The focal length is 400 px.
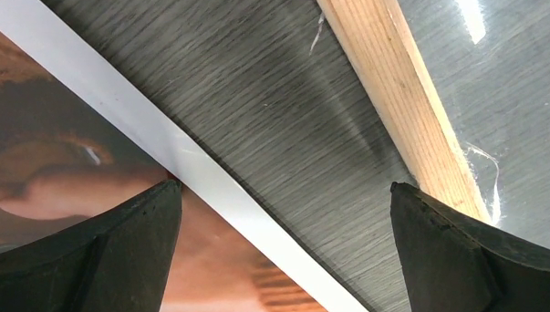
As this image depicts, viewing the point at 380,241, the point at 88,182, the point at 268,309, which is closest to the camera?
the point at 88,182

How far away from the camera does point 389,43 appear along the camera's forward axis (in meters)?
0.122

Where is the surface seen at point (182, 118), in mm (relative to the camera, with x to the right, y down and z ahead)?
(-32, -13, 137)

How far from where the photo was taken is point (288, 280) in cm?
18.7

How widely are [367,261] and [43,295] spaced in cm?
14.4

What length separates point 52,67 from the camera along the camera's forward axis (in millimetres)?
123

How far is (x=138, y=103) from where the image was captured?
13.2 cm

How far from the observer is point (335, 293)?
0.193 metres

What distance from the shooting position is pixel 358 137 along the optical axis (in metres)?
0.145

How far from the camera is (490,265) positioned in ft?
0.248

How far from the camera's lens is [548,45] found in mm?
126

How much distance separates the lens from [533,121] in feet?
0.471

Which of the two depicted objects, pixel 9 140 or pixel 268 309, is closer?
pixel 9 140

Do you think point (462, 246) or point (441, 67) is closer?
point (462, 246)

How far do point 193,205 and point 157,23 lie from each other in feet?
0.237

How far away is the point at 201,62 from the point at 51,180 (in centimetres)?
7.4

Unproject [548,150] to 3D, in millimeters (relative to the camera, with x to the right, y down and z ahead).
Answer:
(109, -2, 152)

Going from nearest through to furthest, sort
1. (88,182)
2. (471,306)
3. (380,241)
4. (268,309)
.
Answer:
(471,306), (88,182), (380,241), (268,309)

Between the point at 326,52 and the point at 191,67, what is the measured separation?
0.043 meters

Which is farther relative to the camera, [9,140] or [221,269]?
[221,269]

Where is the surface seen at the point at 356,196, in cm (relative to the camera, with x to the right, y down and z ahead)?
(3.3, 1.7, 16.2)
